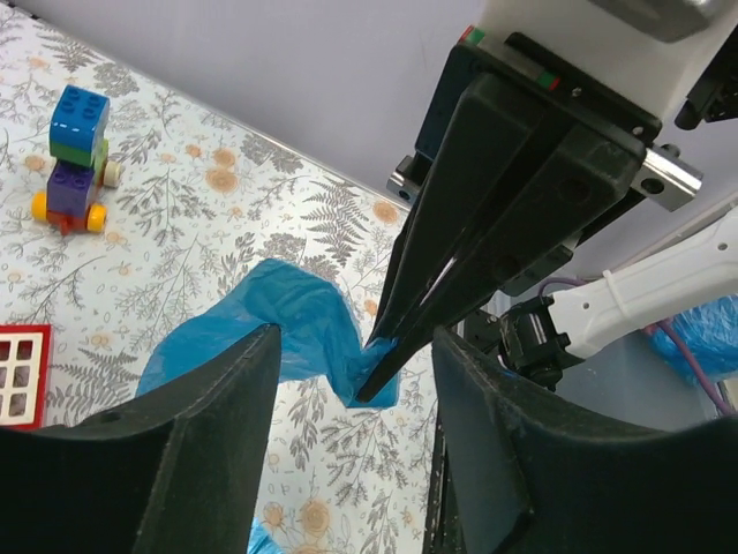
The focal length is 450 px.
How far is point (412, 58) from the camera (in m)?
0.590
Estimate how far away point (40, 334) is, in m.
0.362
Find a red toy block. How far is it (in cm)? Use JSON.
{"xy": [24, 343], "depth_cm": 35.8}
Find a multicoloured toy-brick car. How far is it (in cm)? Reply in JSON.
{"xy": [77, 144], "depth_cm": 38.3}
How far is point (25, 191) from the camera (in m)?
0.456
